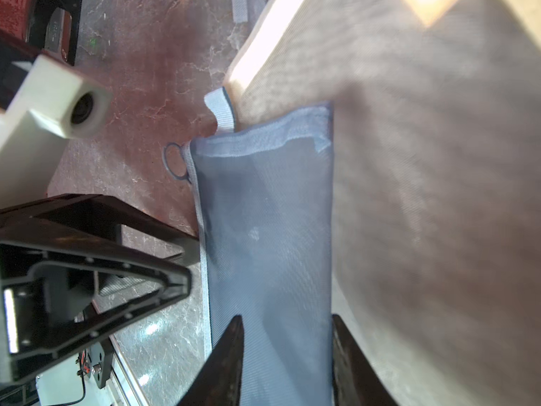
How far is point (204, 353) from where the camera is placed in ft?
0.64

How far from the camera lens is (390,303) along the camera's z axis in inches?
4.00

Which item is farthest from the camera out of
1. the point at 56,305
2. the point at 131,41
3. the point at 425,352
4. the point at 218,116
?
the point at 131,41

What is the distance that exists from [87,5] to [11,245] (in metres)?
0.33

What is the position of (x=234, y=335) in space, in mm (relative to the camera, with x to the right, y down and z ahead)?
(-12, 42, 83)

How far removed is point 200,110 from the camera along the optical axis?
17.2cm

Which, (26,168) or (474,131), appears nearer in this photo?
(474,131)

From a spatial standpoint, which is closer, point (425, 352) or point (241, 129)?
point (425, 352)

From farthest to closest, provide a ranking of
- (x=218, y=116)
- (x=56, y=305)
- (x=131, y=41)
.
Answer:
(x=131, y=41) > (x=218, y=116) > (x=56, y=305)

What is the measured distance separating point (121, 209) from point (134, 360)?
205 mm

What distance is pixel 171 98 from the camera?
195 millimetres

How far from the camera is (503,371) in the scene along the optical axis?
0.263 feet

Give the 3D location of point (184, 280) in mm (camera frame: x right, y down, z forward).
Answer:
(-45, 38, 129)

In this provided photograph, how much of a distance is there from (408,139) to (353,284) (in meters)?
0.06

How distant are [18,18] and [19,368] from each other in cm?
56.8

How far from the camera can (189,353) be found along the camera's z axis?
8.15 inches

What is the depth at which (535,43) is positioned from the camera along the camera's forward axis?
6.8 centimetres

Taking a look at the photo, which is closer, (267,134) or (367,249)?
(367,249)

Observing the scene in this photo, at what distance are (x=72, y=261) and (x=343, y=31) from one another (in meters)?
0.15

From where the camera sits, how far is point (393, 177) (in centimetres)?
9.6

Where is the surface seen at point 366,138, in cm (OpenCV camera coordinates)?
(4.2, -2.6, 10.1)

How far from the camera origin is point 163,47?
19.7 cm

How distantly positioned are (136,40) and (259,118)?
17.7 cm
